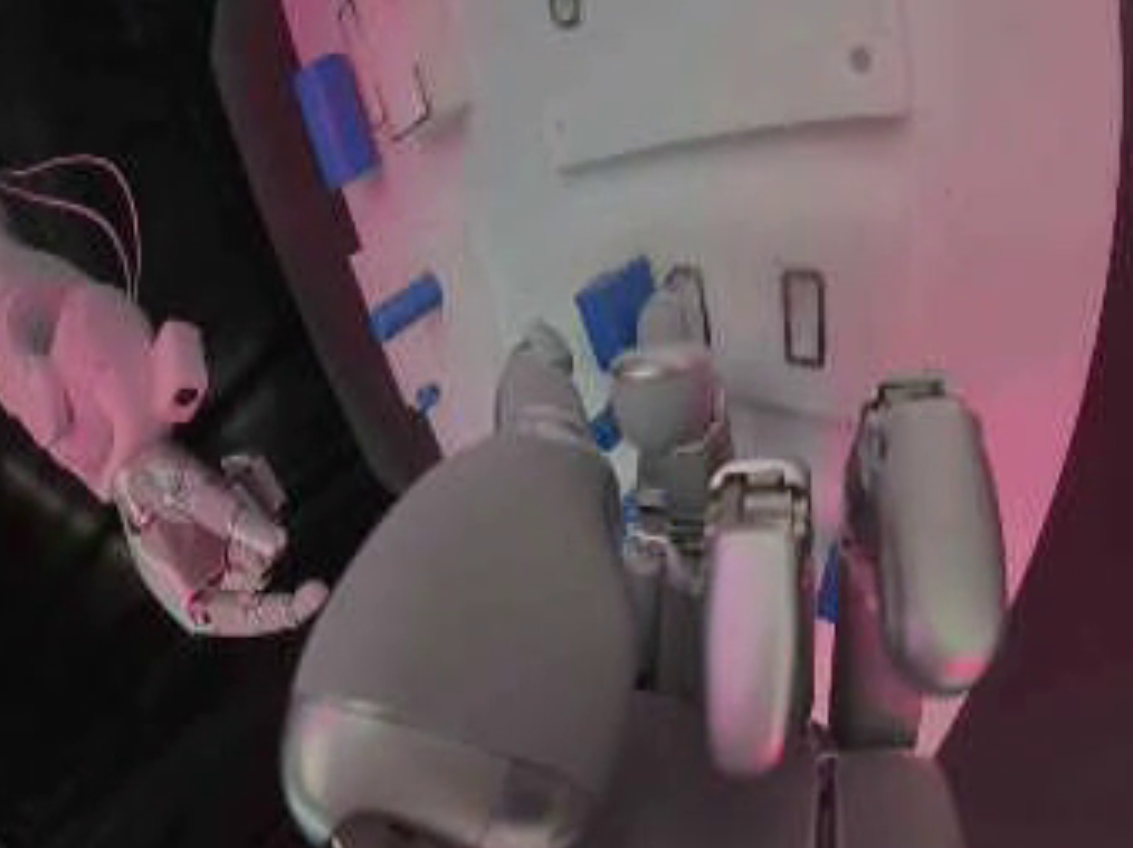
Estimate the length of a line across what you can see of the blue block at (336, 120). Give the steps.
Actual size ≈ 5.7 cm
Endpoints: (317, 61), (355, 179)
Size in pixels = √((355 − 317)² + (179 − 61)²) = 124 px
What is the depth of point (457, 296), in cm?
23.4
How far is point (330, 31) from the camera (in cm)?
19.5
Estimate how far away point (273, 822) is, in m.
0.563
